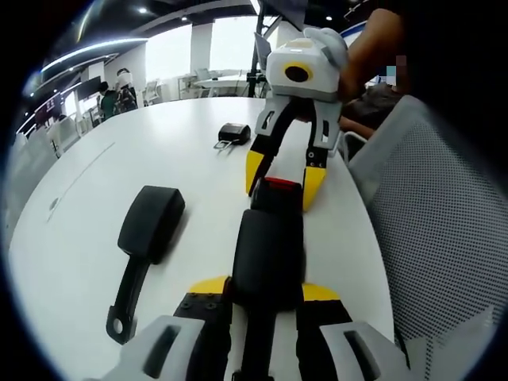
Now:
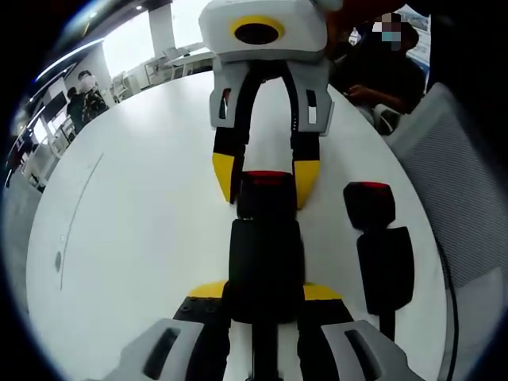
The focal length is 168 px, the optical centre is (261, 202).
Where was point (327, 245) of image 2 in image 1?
[220, 223]
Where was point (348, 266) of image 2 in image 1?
[232, 247]
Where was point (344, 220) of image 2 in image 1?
hidden
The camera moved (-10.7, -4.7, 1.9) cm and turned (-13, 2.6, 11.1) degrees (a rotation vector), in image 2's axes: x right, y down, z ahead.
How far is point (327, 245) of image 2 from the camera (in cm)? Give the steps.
Match in image 1: (220, 223)
Lens distortion: too large to triangulate
Depth ≈ 14.1 cm
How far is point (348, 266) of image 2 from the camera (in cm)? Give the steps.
Match in image 1: (232, 247)
Lens distortion: too large to triangulate
Depth ≈ 13.0 cm
